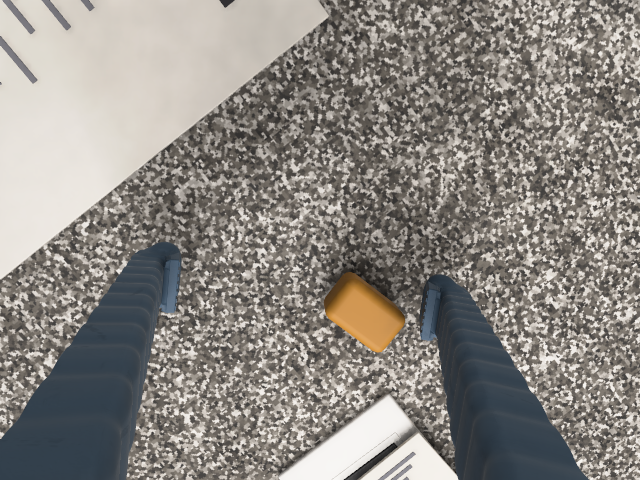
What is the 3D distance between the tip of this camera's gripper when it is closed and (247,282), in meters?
0.056

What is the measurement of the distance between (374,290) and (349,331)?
0.128 feet

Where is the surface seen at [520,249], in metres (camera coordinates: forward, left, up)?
(0.333, -0.180, -0.009)

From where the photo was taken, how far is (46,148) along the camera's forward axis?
303mm

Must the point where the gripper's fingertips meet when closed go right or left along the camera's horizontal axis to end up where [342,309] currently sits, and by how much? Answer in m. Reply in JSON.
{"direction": "right", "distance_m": 0.031}

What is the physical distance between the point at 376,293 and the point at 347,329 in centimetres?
3.7

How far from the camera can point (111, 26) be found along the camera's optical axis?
29.4cm

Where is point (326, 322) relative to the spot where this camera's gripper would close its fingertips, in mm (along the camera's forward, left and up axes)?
(32, -19, -36)

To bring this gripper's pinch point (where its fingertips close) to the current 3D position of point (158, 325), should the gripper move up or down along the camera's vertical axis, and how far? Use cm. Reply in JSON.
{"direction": "down", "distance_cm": 3.7}

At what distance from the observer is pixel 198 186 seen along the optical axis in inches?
12.37

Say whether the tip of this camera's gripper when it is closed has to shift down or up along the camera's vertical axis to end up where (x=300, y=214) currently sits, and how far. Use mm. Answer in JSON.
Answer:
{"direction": "up", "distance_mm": 60}

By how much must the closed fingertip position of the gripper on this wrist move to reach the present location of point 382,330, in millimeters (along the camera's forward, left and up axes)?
(-7, -63, -34)

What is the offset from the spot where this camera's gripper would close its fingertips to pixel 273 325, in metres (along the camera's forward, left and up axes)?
(0.030, 0.028, -0.038)

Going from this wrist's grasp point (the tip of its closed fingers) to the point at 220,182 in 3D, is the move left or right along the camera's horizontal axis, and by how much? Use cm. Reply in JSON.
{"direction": "left", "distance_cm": 7.1}

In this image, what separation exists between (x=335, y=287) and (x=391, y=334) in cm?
5.9

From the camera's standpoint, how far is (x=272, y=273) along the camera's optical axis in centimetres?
32.5

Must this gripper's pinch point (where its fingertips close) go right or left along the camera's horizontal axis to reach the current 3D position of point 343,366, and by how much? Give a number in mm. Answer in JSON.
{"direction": "right", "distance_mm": 35}

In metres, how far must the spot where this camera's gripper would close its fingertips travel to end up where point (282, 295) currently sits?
0.036

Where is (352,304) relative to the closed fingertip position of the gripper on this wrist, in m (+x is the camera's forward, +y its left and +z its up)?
(-0.010, -0.039, -0.012)

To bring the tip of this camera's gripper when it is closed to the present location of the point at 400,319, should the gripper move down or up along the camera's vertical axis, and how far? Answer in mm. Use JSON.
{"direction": "down", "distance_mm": 25}
